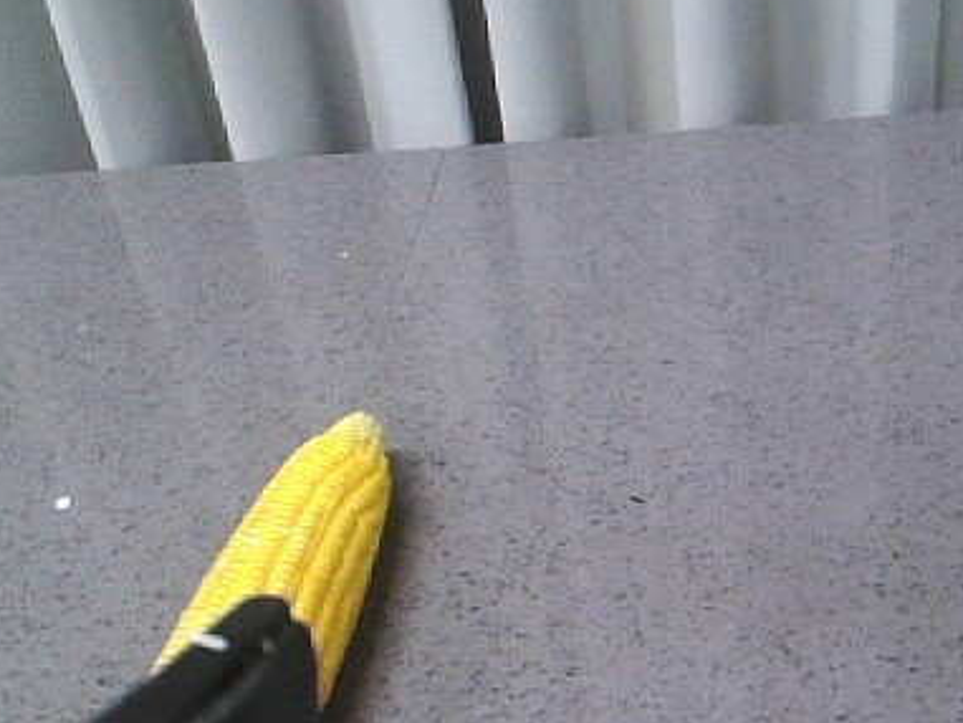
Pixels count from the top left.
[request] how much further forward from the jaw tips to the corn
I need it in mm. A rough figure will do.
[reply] 260 mm
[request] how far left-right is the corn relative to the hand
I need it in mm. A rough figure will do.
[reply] left 113 mm
